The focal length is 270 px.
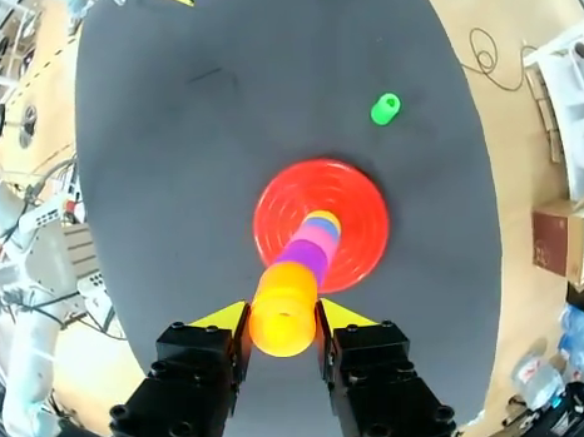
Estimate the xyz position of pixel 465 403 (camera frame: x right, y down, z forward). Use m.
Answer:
(0.353, 0.386, 0.353)

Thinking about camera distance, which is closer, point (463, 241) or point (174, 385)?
point (174, 385)

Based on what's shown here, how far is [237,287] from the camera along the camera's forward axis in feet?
1.209

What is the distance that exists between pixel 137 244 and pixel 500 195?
1394 mm

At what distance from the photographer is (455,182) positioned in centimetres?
31.1

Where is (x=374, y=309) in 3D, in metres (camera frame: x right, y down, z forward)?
(0.116, 0.131, 0.349)

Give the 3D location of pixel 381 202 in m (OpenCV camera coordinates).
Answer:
(0.108, -0.019, 0.308)

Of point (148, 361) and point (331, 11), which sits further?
point (148, 361)

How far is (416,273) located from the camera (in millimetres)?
335

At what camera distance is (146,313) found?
401 millimetres

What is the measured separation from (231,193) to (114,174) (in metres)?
0.222

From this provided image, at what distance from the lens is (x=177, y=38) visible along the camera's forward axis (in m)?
0.330

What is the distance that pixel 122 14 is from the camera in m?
0.332

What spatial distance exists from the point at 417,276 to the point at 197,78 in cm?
42.8

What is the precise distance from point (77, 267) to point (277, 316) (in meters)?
0.672

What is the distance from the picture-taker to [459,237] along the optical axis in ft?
1.050

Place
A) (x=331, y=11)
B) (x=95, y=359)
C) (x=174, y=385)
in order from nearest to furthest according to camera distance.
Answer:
1. (x=174, y=385)
2. (x=331, y=11)
3. (x=95, y=359)

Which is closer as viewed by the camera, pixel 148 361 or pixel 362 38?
pixel 362 38

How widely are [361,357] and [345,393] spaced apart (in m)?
0.015

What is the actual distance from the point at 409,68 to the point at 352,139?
13.8 centimetres

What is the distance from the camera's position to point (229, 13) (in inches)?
12.38

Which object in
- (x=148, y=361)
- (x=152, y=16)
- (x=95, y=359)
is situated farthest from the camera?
(x=95, y=359)

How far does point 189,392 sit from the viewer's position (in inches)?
2.45
